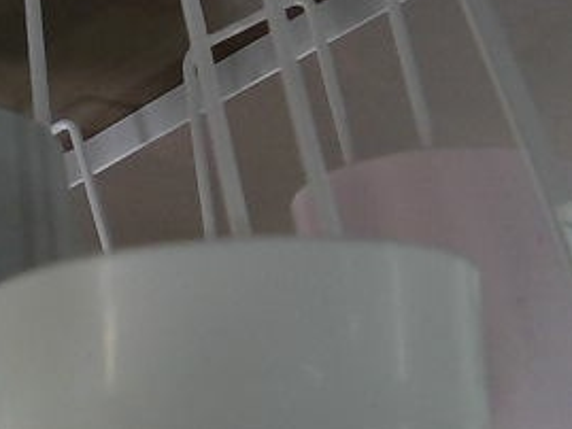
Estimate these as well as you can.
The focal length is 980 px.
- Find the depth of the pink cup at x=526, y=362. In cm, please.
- 21.7cm
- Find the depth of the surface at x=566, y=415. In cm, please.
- 22.1cm
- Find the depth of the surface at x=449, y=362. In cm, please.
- 12.3cm
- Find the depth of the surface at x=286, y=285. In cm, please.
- 10.9cm
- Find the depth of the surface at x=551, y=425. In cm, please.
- 21.8cm
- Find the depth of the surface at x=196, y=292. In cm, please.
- 10.7cm
